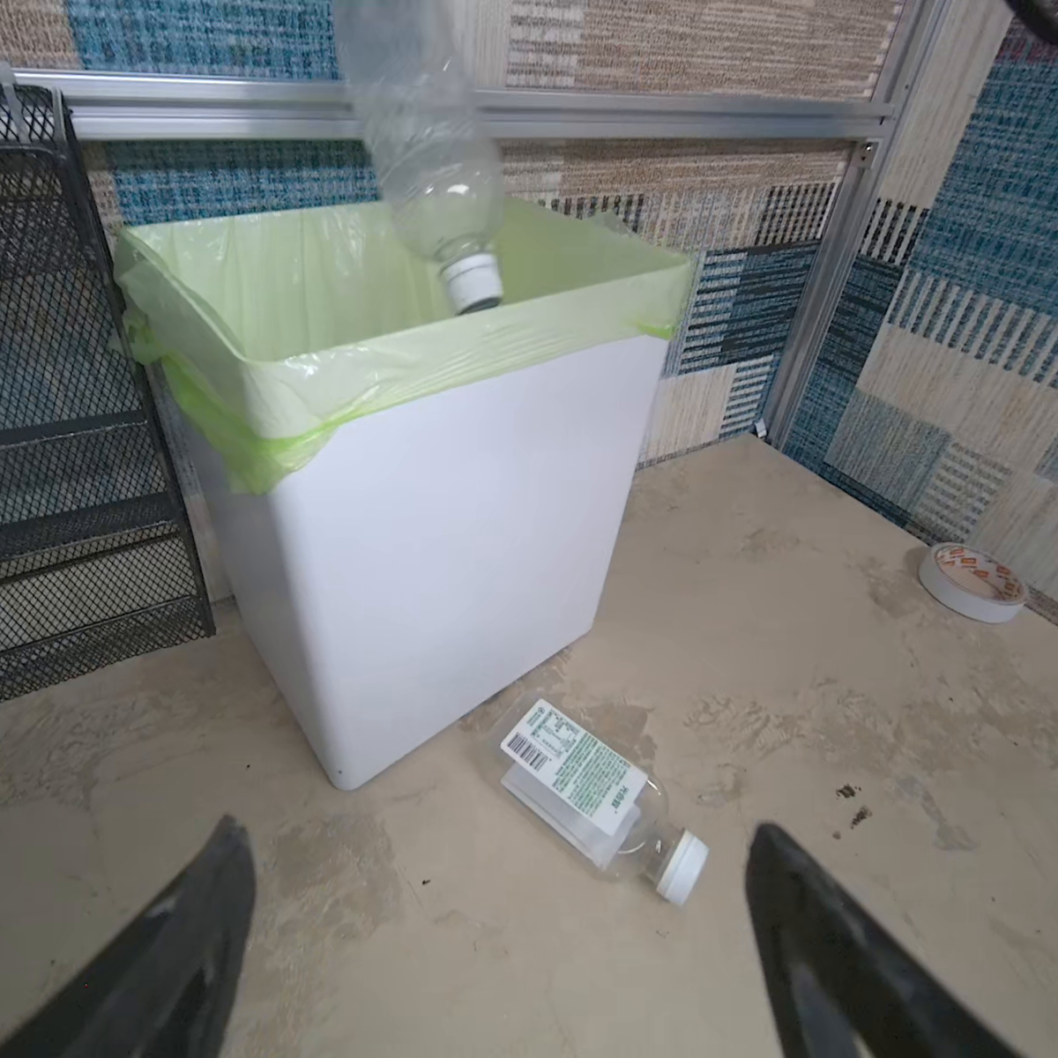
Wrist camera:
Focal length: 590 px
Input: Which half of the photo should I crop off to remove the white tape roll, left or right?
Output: right
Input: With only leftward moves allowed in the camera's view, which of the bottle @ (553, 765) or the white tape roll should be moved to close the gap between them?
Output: the white tape roll
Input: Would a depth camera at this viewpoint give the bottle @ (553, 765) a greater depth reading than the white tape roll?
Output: no
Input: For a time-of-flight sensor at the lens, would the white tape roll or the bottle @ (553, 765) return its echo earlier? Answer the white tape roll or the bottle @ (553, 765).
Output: the bottle
